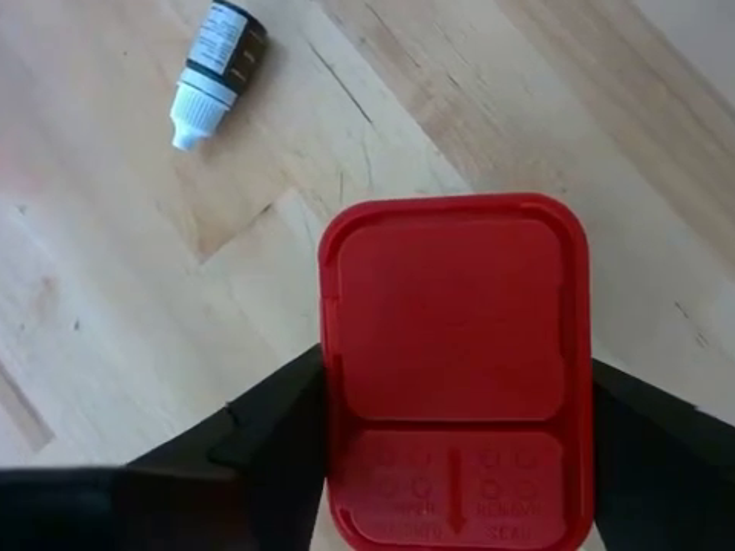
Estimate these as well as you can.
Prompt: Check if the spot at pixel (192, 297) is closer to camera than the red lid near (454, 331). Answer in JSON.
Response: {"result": false}

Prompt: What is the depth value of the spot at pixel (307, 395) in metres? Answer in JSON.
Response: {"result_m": 0.083}

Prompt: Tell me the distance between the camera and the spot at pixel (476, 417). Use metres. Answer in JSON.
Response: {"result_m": 0.083}

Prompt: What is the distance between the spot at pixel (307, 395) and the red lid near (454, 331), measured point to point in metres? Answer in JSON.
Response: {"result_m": 0.027}

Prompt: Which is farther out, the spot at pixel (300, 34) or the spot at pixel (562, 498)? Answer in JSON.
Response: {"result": "spot at pixel (300, 34)"}

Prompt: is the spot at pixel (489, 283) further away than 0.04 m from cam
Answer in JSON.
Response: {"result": true}

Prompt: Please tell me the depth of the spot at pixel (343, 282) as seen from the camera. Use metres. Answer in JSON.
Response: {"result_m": 0.087}

